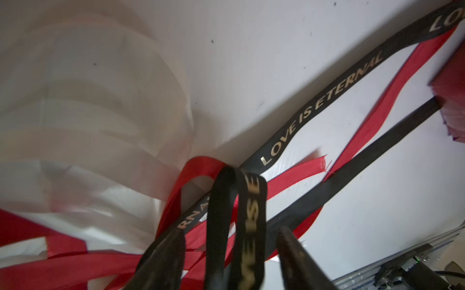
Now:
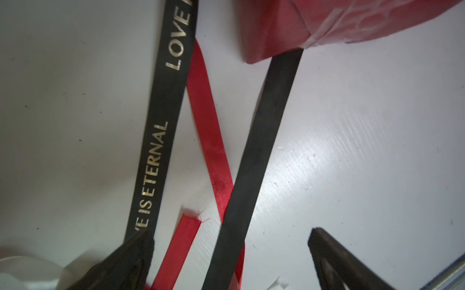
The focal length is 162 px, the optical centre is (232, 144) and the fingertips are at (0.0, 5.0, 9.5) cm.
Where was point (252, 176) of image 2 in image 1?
[361, 163]
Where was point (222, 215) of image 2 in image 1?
[326, 176]
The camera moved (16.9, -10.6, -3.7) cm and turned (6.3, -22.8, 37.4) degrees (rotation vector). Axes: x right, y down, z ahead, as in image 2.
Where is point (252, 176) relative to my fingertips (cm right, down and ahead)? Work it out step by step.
Match in image 1: (361, 163)
Lens distortion: small
With the camera's turn undone = (361, 163) rotated by (-6.3, 22.8, -37.4) degrees = (497, 37)
Parallax in x = 497 - 252 = 245 px
Pixels from centre = 497 - 232 = 265 px
Depth = (focal length * move right - pixels from centre * move ahead) / parallax = (162 * 16.9 - 265 * (-3.7)) / 245 = (2737.8 - (-980.5)) / 245 = 3718.3 / 245 = 15.2 cm
Right of the camera: about 2.0 cm
Down from the camera: about 2.8 cm
From the fingertips = (right, down, depth) - fingertips = (2.0, 2.8, 15.2) - (0.0, 5.0, 9.5) = (2.0, -2.2, 5.7) cm
Between the fingers? no
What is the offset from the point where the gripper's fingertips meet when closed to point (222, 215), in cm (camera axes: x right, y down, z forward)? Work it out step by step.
Match in image 1: (326, 176)
Lens distortion: small
With the camera's turn undone = (326, 176) rotated by (-6.3, 22.8, -37.4) degrees = (450, 92)
Parallax in x = 450 - 222 = 228 px
Pixels from centre = 450 - 232 = 218 px
Depth = (focal length * move right - pixels from centre * move ahead) / parallax = (162 * 16.9 - 218 * (-3.7)) / 228 = (2737.8 - (-806.6)) / 228 = 3544.4 / 228 = 15.5 cm
Right of the camera: about -1.0 cm
Down from the camera: about 6.4 cm
From the fingertips = (right, down, depth) - fingertips = (-1.0, 6.4, 15.5) - (0.0, 5.0, 9.5) = (-1.0, 1.4, 6.0) cm
Between the fingers? no
